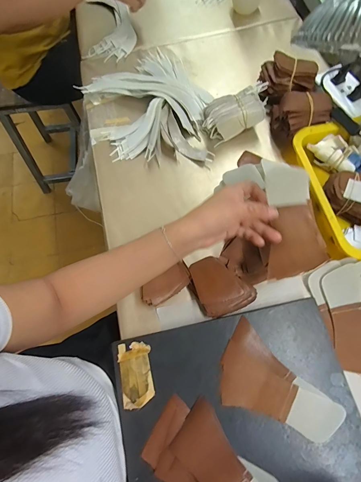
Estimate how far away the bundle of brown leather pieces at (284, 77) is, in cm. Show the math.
Edge pixels: (258, 76), (316, 76)
True span ≈ 11.5 cm
Span in pixels = 316 − 258 = 58 px
Focal length ≈ 290 px
Depth = focal length × true span / span in pixels = 290 × 11.5 / 58 = 57.5 cm
